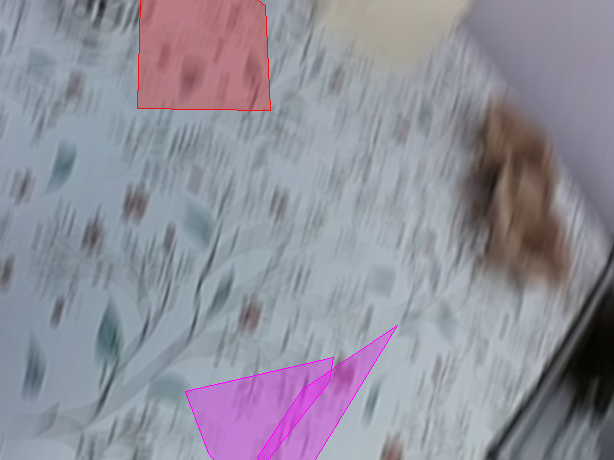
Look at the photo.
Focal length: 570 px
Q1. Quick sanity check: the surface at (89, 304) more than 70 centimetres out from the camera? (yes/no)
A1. No

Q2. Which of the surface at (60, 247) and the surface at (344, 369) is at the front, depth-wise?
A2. The surface at (60, 247)

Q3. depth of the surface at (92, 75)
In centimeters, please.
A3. Approximately 35.2 centimetres

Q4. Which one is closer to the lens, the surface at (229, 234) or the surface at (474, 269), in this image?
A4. The surface at (229, 234)

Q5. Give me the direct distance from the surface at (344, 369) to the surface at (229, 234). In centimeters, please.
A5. Approximately 11.4 centimetres

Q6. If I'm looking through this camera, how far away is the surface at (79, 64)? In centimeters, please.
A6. Approximately 35.0 centimetres

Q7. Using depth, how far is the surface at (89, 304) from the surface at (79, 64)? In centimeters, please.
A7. Approximately 17.0 centimetres

